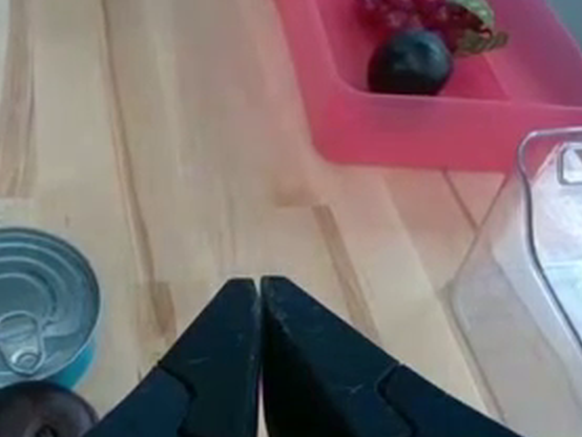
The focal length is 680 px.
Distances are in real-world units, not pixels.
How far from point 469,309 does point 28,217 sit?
25.6cm

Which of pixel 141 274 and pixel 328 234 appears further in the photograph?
pixel 328 234

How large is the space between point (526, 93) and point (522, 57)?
0.029m

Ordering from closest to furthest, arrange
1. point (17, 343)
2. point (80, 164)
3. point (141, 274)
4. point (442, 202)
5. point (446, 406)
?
point (446, 406)
point (17, 343)
point (141, 274)
point (80, 164)
point (442, 202)

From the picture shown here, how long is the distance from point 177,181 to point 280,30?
0.188 meters

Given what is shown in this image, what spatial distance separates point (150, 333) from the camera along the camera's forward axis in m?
0.346

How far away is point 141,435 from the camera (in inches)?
2.39

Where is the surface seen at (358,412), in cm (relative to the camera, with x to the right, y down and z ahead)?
(0.6, 1.8, 6.6)

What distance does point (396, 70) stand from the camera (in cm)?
47.2

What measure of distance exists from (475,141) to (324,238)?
12.4 cm

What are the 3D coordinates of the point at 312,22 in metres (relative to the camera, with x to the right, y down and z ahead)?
(0.013, -0.130, 0.454)

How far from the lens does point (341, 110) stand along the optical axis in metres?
0.422

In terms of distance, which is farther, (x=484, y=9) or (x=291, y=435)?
(x=484, y=9)

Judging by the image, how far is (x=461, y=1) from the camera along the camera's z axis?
51.9 cm

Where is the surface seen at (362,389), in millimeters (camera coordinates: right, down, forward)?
(7, 17, 71)

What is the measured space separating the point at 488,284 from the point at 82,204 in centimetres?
24.3

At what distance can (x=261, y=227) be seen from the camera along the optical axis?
409mm

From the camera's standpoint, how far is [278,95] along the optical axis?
0.490m

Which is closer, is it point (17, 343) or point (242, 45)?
point (17, 343)

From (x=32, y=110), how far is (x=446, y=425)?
0.412m

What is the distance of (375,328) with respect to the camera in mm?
383

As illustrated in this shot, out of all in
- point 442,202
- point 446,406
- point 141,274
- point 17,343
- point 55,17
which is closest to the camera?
point 446,406

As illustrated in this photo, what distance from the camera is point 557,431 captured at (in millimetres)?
371
